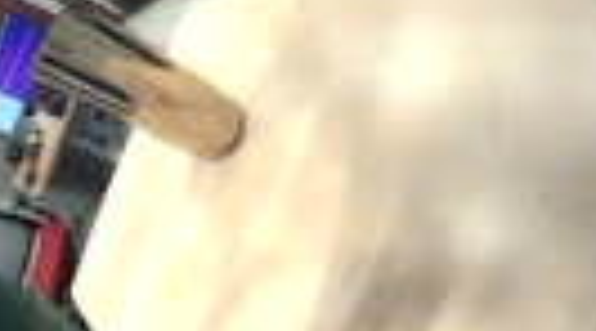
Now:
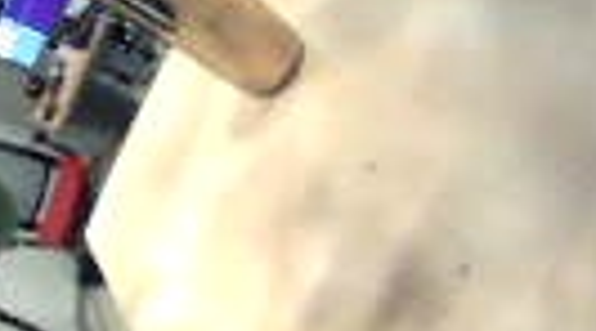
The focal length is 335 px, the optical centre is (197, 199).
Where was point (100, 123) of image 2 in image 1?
[79, 185]
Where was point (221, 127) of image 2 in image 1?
[181, 191]
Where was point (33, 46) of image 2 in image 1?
[11, 114]
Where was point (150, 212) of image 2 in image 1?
[129, 270]
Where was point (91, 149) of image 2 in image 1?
[72, 210]
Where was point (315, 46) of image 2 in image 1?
[260, 112]
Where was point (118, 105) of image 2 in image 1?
[94, 167]
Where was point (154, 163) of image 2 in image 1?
[130, 224]
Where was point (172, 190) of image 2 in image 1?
[147, 248]
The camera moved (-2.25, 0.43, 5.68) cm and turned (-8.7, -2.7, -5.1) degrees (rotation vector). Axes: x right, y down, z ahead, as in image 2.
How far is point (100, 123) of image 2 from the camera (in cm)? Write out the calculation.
Match in image 1: (79, 185)
Lens distortion: small
With the camera's turn undone = (79, 185) rotated by (8.7, 2.7, 5.1) degrees = (98, 124)
Disparity in x = 98 - 100 = -2 px, too small to triangulate
Depth by eye ≈ 236.9 cm
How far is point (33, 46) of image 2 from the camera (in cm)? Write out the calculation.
Match in image 1: (11, 114)
Lens distortion: too large to triangulate
Depth by eye ≈ 172.8 cm
